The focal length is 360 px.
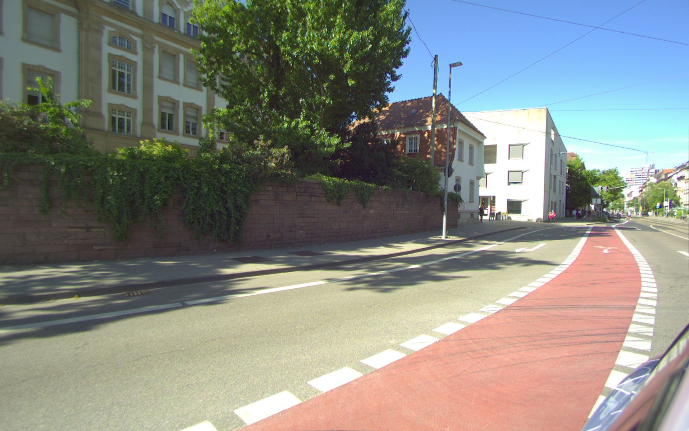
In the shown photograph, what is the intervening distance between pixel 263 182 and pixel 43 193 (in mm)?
5658

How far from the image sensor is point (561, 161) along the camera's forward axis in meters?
55.9

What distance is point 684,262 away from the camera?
35.7 feet

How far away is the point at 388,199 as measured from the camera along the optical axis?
58.4 ft

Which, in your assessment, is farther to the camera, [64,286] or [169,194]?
[169,194]

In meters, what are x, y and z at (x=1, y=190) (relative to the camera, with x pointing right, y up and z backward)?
(-7.55, 0.44, -7.96)

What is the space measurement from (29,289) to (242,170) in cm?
593

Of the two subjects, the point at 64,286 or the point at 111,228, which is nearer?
the point at 64,286

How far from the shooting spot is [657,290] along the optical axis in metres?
7.04

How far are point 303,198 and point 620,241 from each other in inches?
628

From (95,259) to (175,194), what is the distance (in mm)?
2406

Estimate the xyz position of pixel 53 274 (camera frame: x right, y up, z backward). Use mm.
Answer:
(-5878, -1252, -7302)

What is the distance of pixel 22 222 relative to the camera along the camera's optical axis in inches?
322

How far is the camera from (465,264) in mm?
10419

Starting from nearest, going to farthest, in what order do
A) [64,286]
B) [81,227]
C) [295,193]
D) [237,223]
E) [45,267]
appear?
1. [64,286]
2. [45,267]
3. [81,227]
4. [237,223]
5. [295,193]

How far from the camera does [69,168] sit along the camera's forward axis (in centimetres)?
852

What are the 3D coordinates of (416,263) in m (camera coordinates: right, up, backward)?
(2.28, -1.48, -10.60)

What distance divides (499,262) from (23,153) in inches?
499

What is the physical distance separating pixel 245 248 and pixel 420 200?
12.4m

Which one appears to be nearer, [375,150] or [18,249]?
[18,249]

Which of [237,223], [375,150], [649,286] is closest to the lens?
[649,286]

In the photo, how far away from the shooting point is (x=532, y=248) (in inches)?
570

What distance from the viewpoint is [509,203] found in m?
46.0
